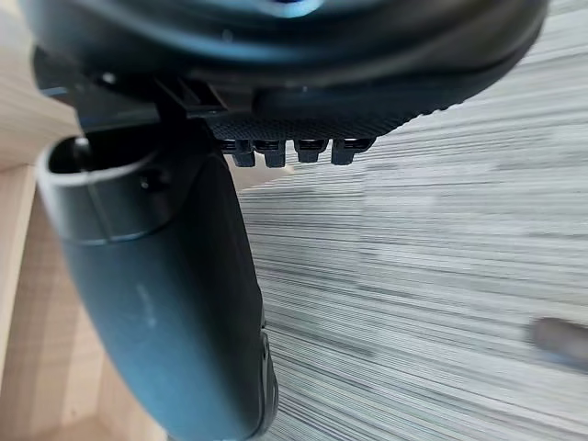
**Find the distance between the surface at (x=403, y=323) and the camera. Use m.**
It's about 0.588 m away.

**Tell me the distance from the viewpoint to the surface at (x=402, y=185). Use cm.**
Roughly 63.9 cm.

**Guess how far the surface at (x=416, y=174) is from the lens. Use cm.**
62.7 cm, roughly.

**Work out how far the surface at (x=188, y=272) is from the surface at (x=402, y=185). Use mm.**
Roughly 651 mm in a straight line.

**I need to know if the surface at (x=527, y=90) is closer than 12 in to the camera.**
no

